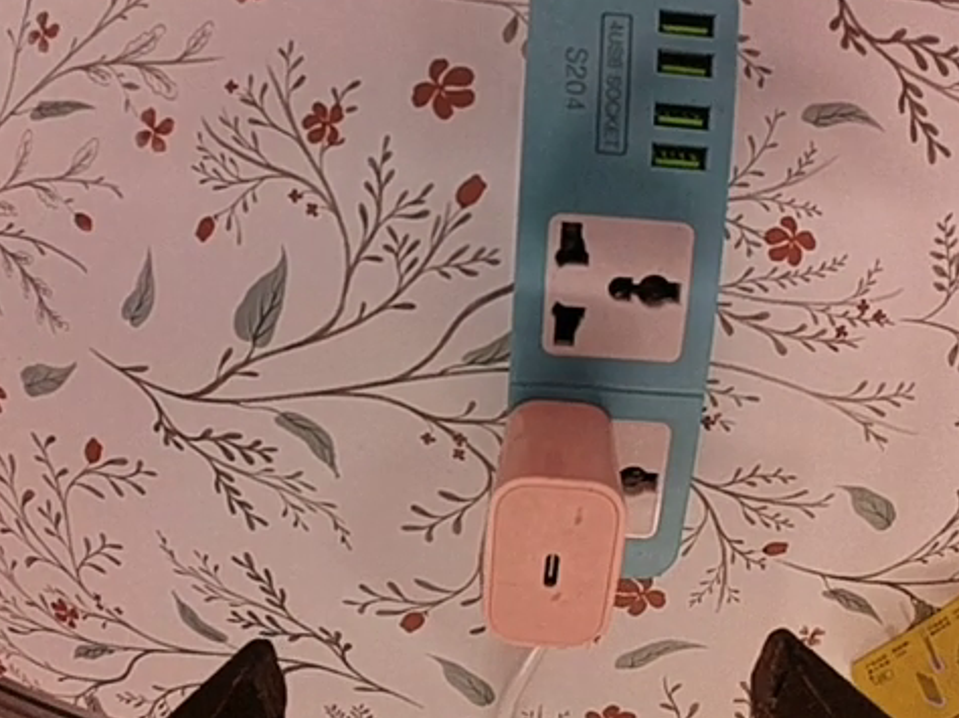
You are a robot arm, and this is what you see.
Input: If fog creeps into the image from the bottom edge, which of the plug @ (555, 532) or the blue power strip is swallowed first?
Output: the plug
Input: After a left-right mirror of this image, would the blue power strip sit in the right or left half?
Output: left
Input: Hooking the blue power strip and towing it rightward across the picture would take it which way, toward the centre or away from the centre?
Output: away from the centre
